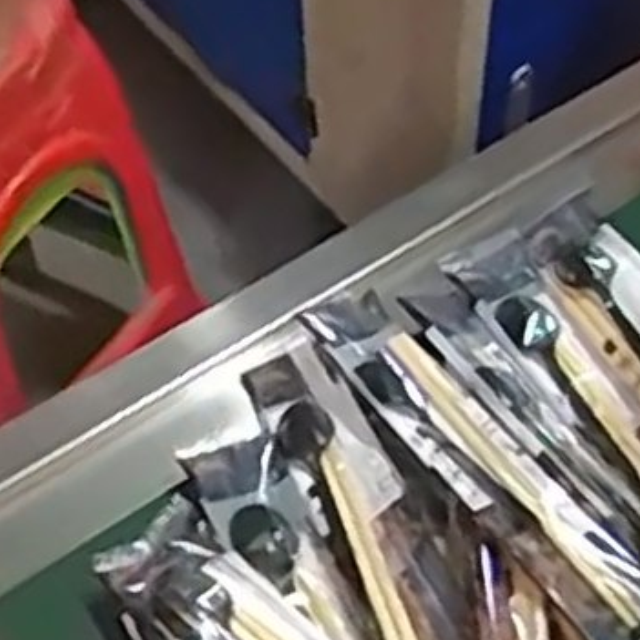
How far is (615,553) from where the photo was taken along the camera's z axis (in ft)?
1.747

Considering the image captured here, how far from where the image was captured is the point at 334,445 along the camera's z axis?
1.963 ft

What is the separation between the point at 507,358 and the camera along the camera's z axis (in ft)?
2.012

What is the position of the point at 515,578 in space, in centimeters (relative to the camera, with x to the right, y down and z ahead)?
(8.7, 11.6, 53.0)

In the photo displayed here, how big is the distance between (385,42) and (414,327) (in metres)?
0.599

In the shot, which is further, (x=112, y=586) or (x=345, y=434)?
(x=345, y=434)

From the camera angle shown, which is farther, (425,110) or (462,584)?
(425,110)

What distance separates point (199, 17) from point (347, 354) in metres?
1.039

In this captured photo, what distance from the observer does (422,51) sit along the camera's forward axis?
3.625 feet

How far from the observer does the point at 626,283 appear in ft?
2.061

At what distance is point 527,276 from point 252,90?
93.9 centimetres

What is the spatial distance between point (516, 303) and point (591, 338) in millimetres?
42

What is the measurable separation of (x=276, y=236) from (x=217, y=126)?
0.529 feet

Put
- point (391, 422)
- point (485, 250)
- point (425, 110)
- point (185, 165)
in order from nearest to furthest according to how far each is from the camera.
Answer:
point (391, 422), point (485, 250), point (425, 110), point (185, 165)

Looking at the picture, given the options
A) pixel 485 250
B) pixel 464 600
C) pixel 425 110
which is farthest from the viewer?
pixel 425 110

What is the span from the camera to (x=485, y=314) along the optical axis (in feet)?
2.060

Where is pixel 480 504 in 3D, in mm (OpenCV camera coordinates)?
(73, 83, 543)

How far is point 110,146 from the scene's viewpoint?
3.656 feet

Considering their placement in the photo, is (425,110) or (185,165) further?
(185,165)

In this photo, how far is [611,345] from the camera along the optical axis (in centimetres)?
61.0

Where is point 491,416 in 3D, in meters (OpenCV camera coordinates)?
(0.083, 0.047, 0.583)

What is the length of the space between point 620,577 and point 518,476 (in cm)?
6.7

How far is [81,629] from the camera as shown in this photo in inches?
21.73
